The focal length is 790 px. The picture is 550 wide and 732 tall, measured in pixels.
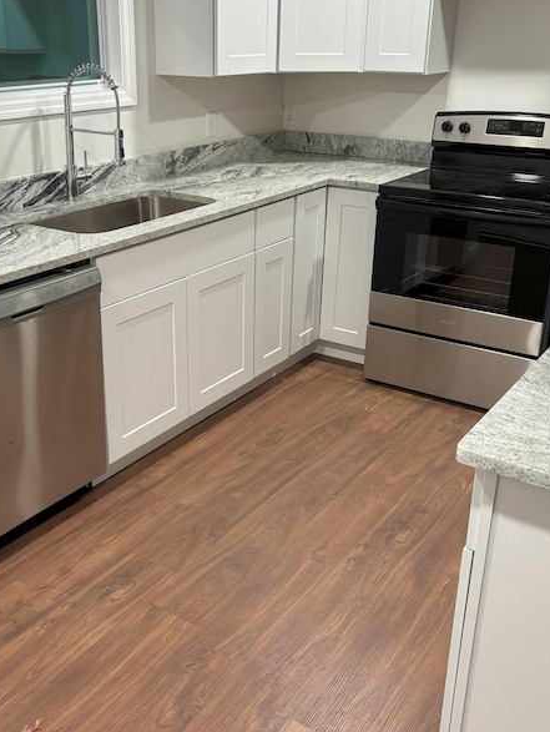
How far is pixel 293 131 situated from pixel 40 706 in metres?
3.27

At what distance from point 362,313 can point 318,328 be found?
26cm

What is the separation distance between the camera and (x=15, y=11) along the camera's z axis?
114 inches

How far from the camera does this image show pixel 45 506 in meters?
2.53

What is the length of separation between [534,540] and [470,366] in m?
2.19

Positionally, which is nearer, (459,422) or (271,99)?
(459,422)

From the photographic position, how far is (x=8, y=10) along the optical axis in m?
2.86

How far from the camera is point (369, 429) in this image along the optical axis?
10.8 ft

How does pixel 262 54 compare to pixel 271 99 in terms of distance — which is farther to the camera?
pixel 271 99

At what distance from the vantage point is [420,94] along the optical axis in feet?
12.8

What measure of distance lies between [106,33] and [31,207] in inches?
33.5

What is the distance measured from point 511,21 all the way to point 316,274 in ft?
4.73

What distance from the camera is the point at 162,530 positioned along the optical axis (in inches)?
102

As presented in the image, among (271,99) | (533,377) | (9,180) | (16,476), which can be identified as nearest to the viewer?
(533,377)

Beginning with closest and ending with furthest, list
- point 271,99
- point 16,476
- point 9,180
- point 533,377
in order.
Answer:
point 533,377 < point 16,476 < point 9,180 < point 271,99

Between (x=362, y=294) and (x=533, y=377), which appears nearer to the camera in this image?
(x=533, y=377)

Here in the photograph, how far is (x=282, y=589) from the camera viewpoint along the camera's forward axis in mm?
2365

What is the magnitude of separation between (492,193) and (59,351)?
6.19 feet

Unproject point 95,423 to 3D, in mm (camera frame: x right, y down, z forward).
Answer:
(-604, 192, 2641)

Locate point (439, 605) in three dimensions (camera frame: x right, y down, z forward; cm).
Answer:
(47, 69, 231)

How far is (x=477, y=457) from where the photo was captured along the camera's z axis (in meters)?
1.28

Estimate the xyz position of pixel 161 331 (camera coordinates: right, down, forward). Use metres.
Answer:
(-0.41, -0.13, 2.85)

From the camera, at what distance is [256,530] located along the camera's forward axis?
8.59 feet
